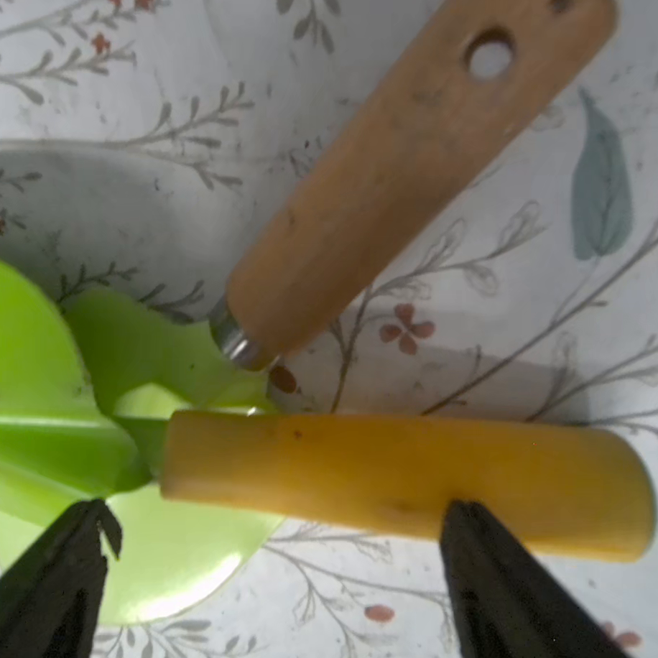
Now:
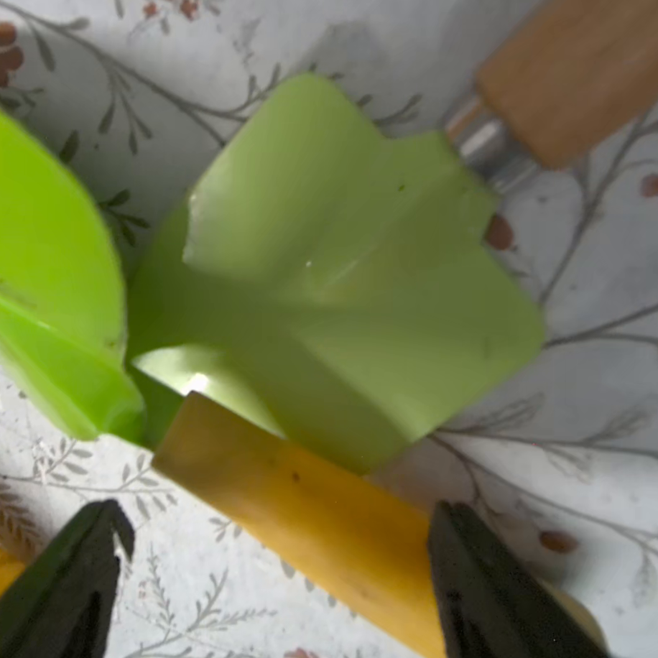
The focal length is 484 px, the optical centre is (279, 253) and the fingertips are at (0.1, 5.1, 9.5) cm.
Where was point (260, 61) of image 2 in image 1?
[67, 263]
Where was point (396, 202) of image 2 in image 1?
[192, 376]
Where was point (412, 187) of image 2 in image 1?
[199, 367]
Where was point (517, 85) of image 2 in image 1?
[247, 306]
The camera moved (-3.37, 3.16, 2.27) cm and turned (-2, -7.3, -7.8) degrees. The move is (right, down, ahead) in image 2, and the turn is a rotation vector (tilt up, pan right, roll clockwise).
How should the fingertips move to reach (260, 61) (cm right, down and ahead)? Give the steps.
Same point in image 1: (67, 263)
Lens distortion: small, but non-square pixels can throw off triangulation
Depth ≈ 10.8 cm
Right of the camera ≈ -0.4 cm
Down from the camera ≈ -4.0 cm
Offset = (right, down, depth) - fingertips = (-0.4, -4.0, 10.8) - (0.1, 5.1, 9.5) = (-0.5, -9.1, 1.3) cm
Between the fingers? no
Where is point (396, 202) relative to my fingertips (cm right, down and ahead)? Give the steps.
Same point in image 1: (192, 376)
Lens distortion: small
Without the rotation = (192, 376) rotated by (2, 7.3, 7.8) degrees = (241, 348)
Disparity in x = 241 - 396 = -155 px
Pixels from centre = 241 - 279 = -38 px
Depth = (focal length × move right - pixels from centre × move ahead) / disparity = (484 × (-3.37) - (-38) × 2.27) / (-155) = (-1631.08 - (-86.26)) / (-155) = -1544.82 / (-155) = 10.0 cm
Right of the camera = (x - centre x) × depth / focal length = (396 - 279) × 10.0 / 484 = 2.4 cm
Down from the camera = (y - centre y) × depth / focal length = (202 - 253) × 10.0 / 484 = -1.1 cm
Offset = (right, down, depth) - fingertips = (2.4, -1.1, 10.0) - (0.1, 5.1, 9.5) = (2.3, -6.2, 0.5) cm
Between the fingers? no
